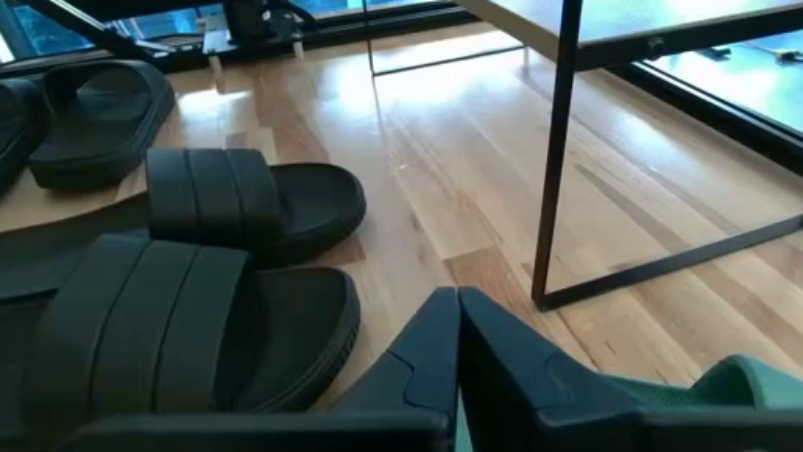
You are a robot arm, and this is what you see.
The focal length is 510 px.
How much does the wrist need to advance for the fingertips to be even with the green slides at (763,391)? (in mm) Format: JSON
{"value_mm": 42}
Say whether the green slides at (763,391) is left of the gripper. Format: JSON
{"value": false}
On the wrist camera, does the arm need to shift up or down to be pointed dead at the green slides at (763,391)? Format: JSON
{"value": "down"}
